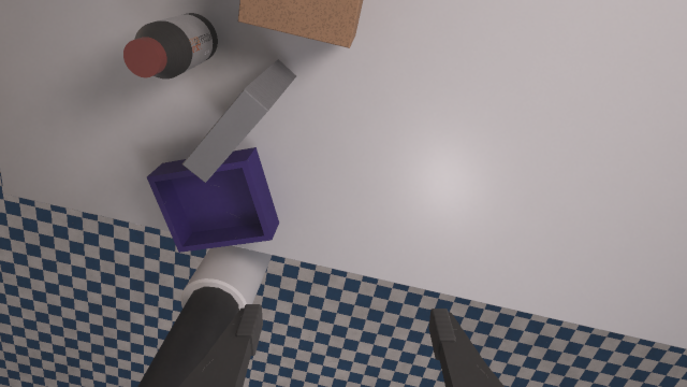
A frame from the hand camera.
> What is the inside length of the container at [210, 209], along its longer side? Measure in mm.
102 millimeters
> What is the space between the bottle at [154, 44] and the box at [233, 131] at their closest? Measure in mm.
52 millimeters
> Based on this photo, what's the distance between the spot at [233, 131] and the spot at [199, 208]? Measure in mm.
205 millimeters
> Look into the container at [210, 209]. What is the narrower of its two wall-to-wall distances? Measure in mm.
85 millimeters
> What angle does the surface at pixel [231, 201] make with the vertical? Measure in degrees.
90°
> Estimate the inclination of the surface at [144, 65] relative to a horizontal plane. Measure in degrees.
0°
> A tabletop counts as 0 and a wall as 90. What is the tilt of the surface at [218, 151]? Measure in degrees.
0°
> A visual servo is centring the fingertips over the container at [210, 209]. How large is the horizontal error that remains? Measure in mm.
222 millimeters
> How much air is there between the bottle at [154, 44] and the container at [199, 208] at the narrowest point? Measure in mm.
101 millimeters
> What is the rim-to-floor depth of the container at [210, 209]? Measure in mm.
32 millimeters
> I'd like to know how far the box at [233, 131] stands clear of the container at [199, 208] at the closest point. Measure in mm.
16 millimeters
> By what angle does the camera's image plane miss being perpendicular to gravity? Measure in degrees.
27°
